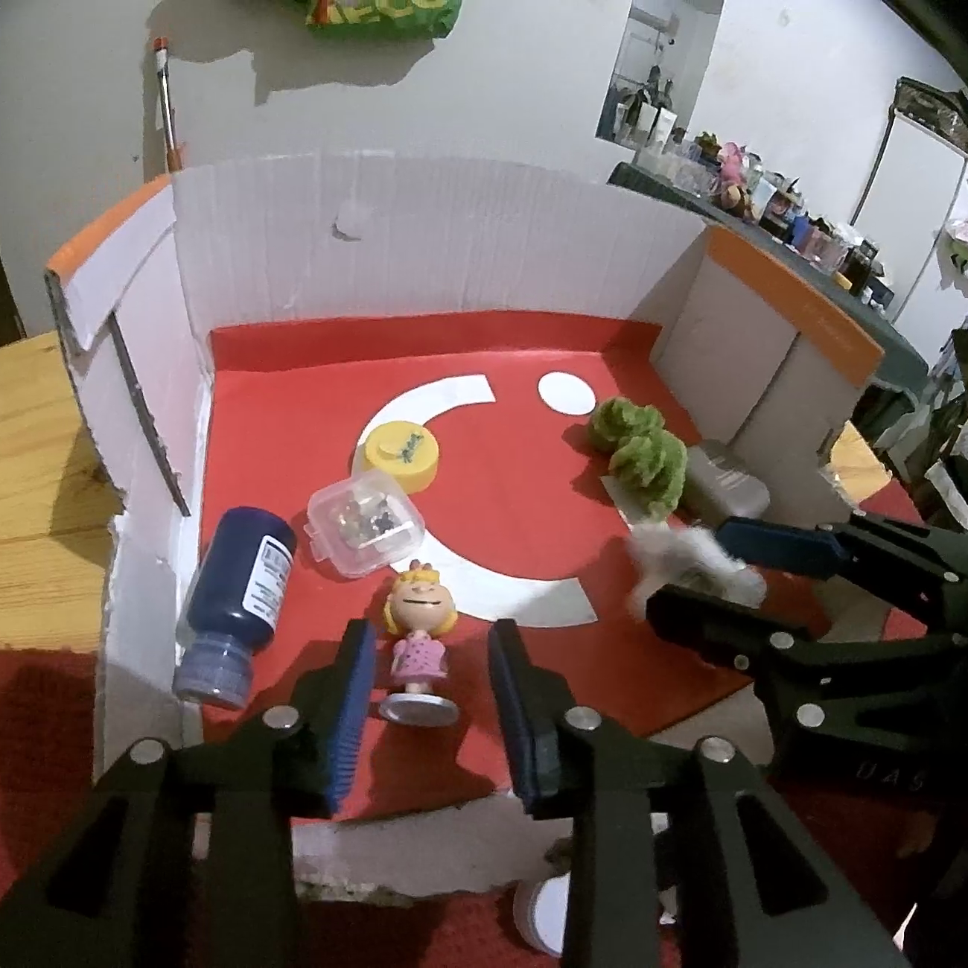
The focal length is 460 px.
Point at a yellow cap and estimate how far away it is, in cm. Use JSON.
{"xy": [397, 455], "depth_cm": 17.3}
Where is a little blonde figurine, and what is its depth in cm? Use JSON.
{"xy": [419, 641], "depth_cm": 12.7}
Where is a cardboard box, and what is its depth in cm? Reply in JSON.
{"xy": [430, 224], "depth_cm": 17.8}
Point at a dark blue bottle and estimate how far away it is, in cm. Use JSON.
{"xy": [240, 596], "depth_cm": 11.6}
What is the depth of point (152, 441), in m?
0.130
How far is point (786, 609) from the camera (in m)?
0.160
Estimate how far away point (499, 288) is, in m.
0.211
